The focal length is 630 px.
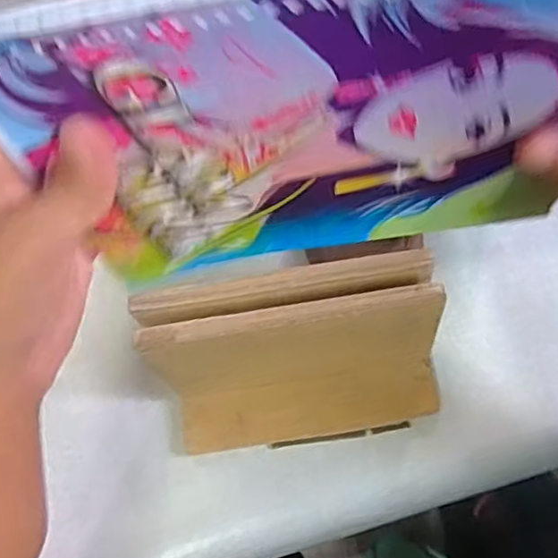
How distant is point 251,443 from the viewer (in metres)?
0.398

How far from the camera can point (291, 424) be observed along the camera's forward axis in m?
0.401

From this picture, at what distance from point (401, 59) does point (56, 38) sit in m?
0.099

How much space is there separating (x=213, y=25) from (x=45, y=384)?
0.148m

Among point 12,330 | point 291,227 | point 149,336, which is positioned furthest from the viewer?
point 149,336

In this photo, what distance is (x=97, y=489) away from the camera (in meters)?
0.413

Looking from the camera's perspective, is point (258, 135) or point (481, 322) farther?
point (481, 322)

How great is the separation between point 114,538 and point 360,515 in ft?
0.493

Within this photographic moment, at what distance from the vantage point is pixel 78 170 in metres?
0.204

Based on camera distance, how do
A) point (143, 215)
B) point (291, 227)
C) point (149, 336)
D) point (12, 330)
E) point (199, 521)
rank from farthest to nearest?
point (199, 521), point (149, 336), point (291, 227), point (143, 215), point (12, 330)

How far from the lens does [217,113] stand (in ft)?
0.680

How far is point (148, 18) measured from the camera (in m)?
0.167

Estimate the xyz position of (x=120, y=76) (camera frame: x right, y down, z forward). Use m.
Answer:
(-0.046, -0.059, 0.186)

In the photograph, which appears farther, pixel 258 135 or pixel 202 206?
pixel 202 206

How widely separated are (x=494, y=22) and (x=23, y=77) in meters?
0.135

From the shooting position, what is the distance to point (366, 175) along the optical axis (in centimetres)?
24.9

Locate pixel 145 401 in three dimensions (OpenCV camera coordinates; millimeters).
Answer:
(-85, 78, 419)

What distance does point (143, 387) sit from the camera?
420 millimetres

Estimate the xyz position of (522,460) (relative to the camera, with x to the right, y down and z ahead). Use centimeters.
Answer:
(15.1, 11.2, 39.0)

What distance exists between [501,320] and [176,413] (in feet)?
0.715

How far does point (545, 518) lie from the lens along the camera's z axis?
0.566m

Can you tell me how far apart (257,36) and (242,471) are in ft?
0.942

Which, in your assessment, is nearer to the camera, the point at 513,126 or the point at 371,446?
the point at 513,126
